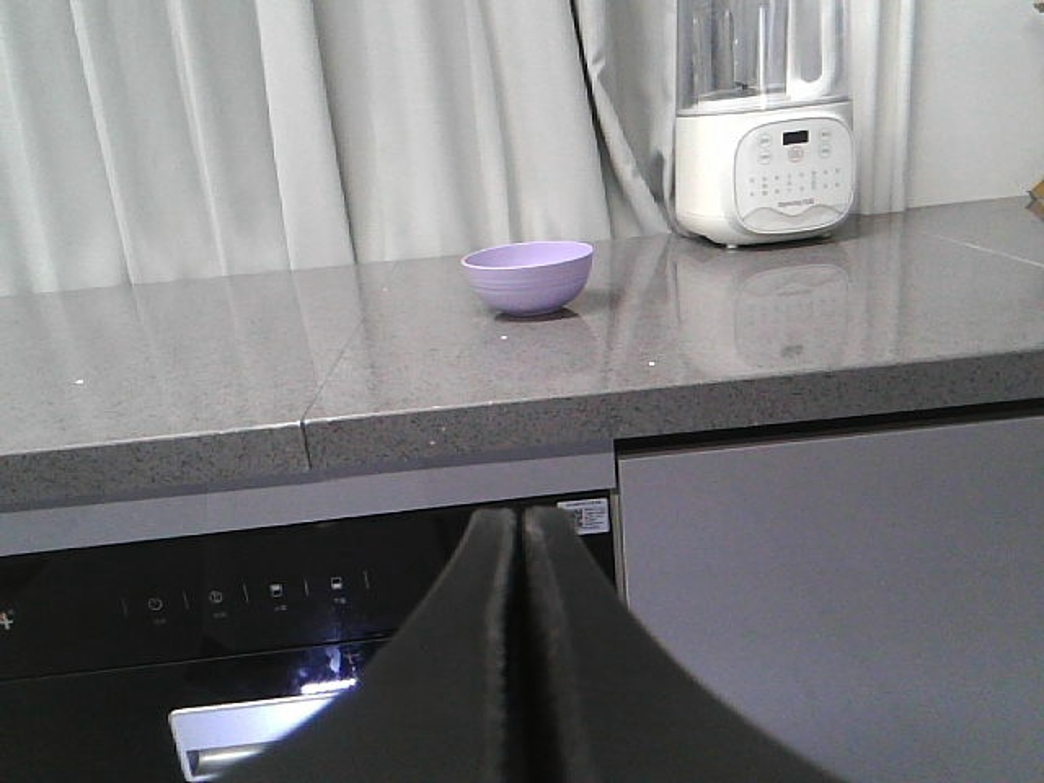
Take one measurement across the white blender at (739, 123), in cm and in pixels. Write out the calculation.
Real size ≈ 21.3 cm
Edge pixels: (676, 123), (850, 123)
Size in the image = 850 - 676 = 174 px
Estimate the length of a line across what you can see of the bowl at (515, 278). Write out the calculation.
Real size ≈ 11.9 cm
Edge pixels: (467, 278), (588, 278)
Size in the image = 588 - 467 = 121 px
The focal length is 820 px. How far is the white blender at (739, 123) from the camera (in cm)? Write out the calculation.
Distance from the camera = focal length · real size / size in the image = 820 · 21.3 / 174 = 100.4 cm
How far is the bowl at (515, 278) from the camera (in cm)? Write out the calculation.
Distance from the camera = focal length · real size / size in the image = 820 · 11.9 / 121 = 80.6 cm
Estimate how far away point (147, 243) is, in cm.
119.3
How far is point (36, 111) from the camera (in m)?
1.126
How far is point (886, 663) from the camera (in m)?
0.701
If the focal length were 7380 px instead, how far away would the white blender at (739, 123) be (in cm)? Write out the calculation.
Distance from the camera = focal length · real size / size in the image = 7380 · 21.3 / 174 = 903.4 cm
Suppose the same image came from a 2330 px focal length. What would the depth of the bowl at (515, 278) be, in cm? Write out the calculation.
Distance from the camera = focal length · real size / size in the image = 2330 · 11.9 / 121 = 229.1 cm
